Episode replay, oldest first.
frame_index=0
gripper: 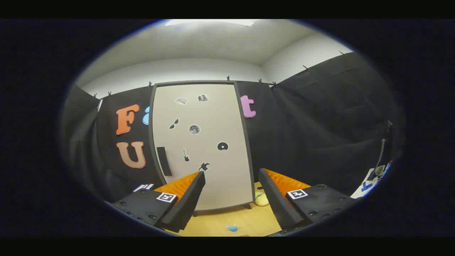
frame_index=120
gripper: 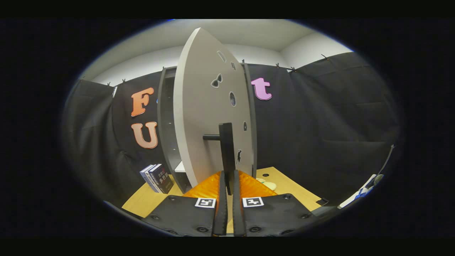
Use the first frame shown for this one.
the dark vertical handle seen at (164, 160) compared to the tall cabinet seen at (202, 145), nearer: the dark vertical handle
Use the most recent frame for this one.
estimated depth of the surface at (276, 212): 4.7cm
